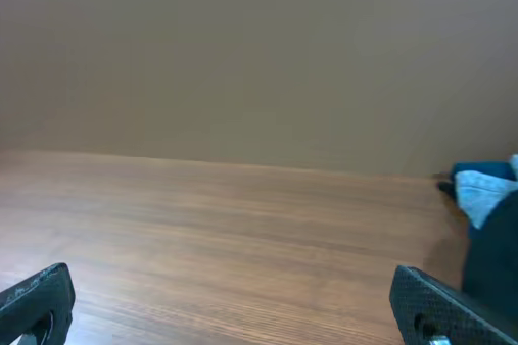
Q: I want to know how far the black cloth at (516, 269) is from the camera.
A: About 10.9 in from the camera.
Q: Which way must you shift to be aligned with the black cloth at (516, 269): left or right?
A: Right!
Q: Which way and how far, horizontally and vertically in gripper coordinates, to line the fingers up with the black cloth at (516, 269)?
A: Move the gripper 9.1 in to the right and 5.0 in down.
